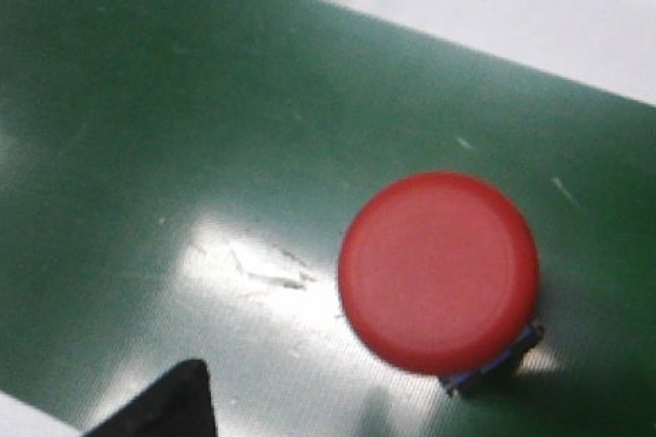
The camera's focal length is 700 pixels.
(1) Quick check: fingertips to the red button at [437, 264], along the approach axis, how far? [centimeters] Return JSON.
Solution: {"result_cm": 0.8}
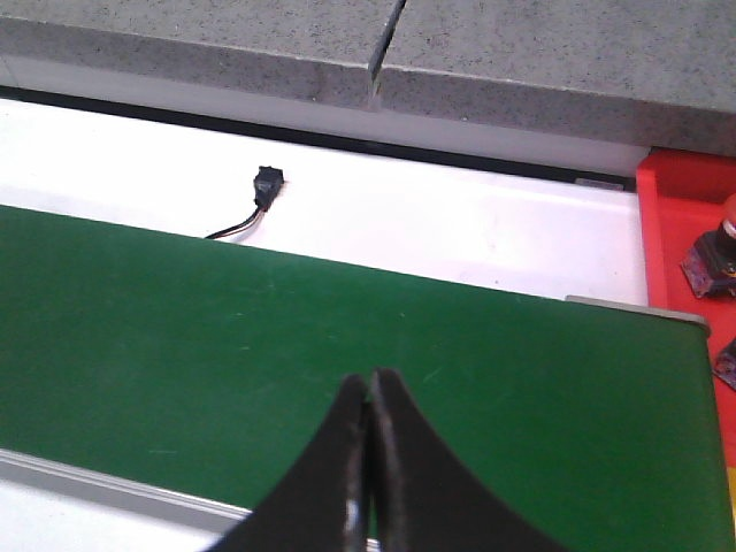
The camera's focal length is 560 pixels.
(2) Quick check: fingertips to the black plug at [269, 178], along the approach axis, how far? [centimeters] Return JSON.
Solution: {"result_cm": 36.7}
